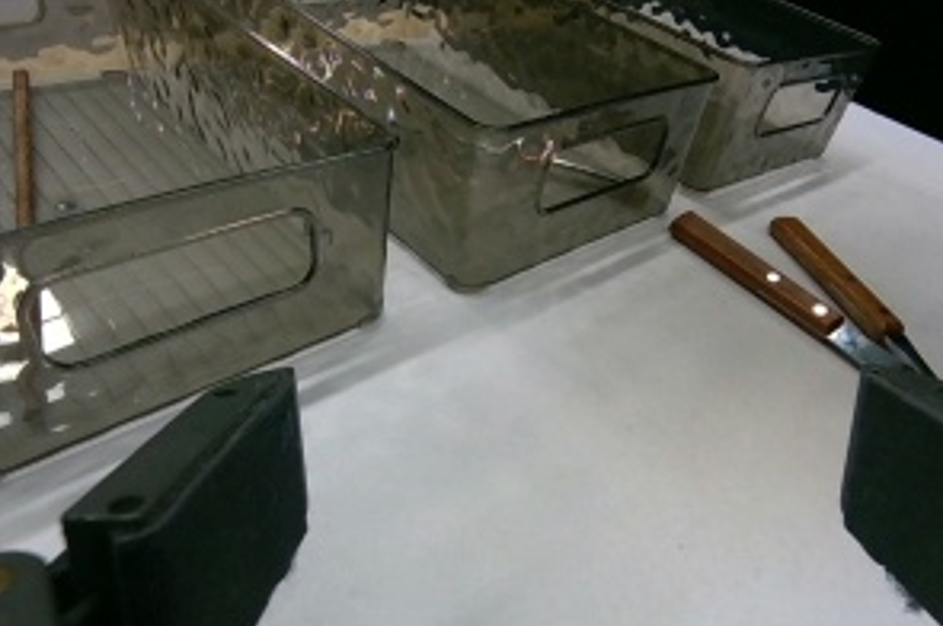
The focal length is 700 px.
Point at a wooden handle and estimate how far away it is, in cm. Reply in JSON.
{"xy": [698, 234], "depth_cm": 35.0}
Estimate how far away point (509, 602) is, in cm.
19.7
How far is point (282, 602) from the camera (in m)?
0.186
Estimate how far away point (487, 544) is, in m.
0.210
